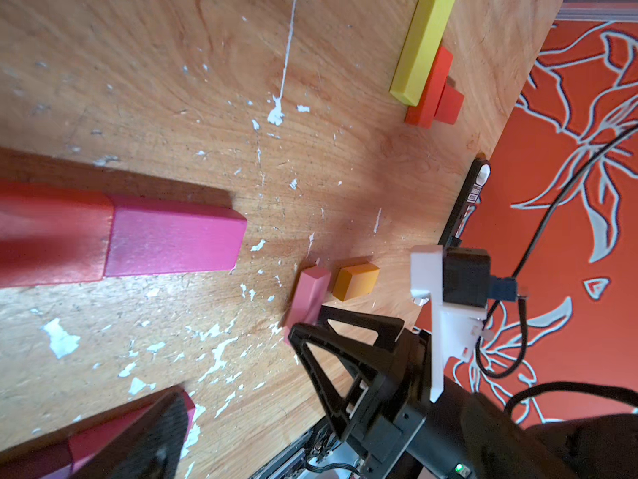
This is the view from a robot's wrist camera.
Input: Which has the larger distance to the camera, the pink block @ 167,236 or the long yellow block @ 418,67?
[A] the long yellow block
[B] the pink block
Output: [A]
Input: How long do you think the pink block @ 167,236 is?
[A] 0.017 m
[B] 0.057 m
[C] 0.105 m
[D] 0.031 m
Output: [B]
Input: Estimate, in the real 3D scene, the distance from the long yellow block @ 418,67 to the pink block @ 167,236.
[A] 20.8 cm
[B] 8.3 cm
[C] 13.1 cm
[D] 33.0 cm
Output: [A]
